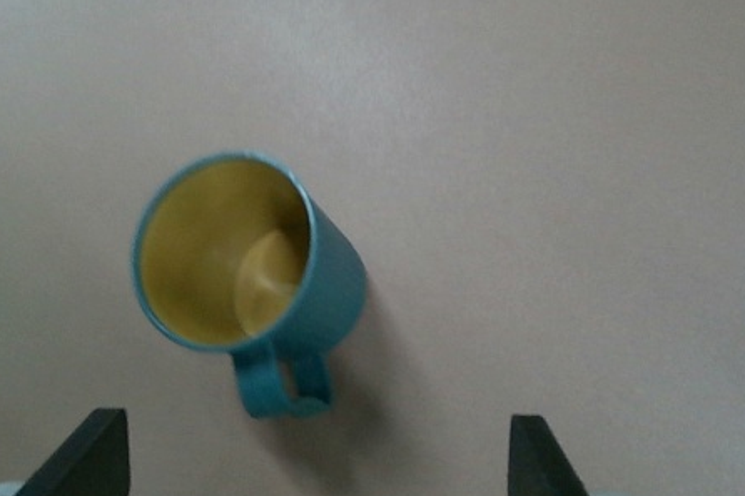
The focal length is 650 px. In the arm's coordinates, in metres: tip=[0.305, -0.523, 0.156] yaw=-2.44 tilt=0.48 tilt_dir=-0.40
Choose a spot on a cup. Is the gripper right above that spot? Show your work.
Cup: at (246, 263)
Spot straight below the gripper: (418, 437)
Gap right in the image ≈ -0.092 m
Gap up in the image ≈ 0.093 m
Image right, in the arm's axes = (cos(yaw), sin(yaw)) = (cos(-2.44), sin(-2.44)) = (-0.764, -0.645)
Image up, in the arm's axes = (-sin(yaw), cos(yaw)) = (0.645, -0.764)
Move = gap right * image right + gap up * image up = -0.092 * (-0.764, -0.645) + 0.093 * (0.645, -0.764) = (0.130, -0.012) m
Target = tip + move = (0.305, -0.523) + (0.130, -0.012) = (0.435, -0.535) m
Length of the move = sqrt(0.130^2 + (-0.012)^2) = 0.131 m
Lined up (within 0.02 m)? 0.131 >= 0.02, so no
